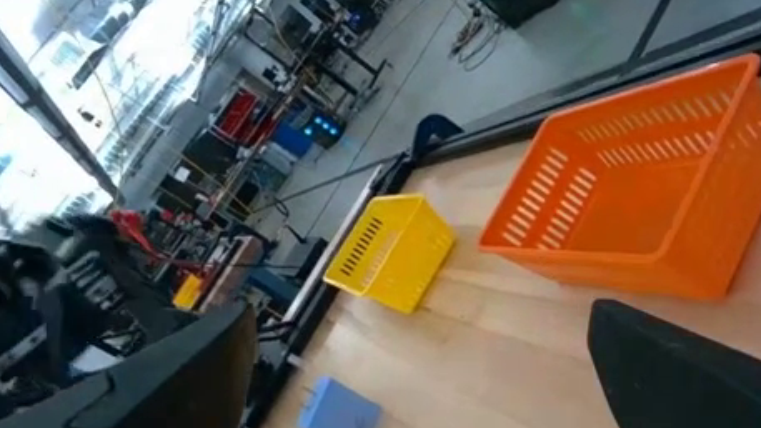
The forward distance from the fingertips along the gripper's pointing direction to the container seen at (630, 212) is 222 millimetres.
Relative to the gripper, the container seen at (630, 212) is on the right.
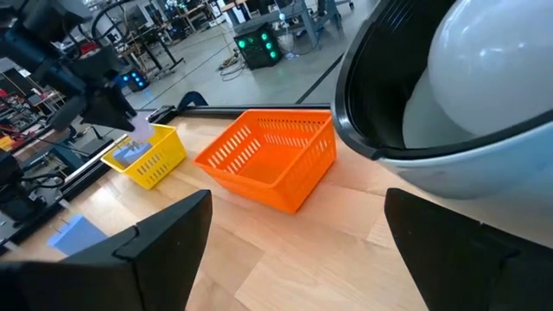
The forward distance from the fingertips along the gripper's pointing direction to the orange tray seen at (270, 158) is 252 millimetres.
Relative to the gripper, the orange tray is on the left.
